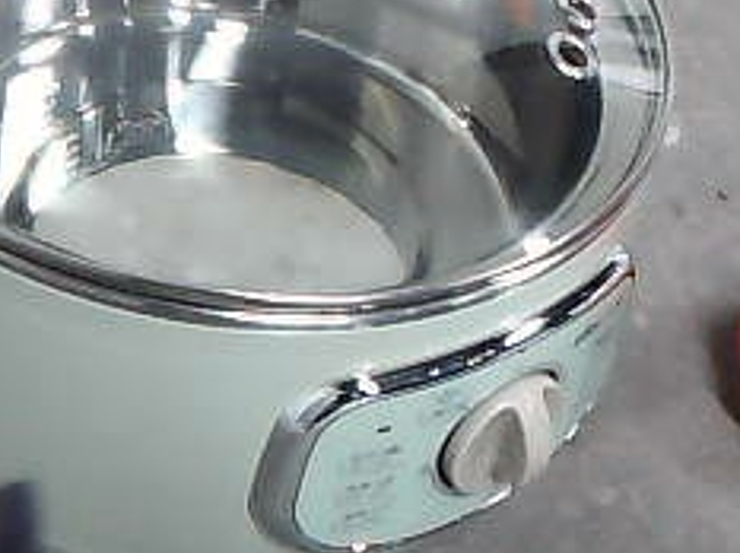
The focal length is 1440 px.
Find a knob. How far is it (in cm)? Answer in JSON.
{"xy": [506, 436], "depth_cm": 38.0}
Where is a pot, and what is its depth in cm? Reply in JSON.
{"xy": [217, 100], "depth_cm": 52.1}
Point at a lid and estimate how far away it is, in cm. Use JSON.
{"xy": [204, 30], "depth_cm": 50.1}
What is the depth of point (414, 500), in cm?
38.4
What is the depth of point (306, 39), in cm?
49.9
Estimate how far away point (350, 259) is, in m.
0.512
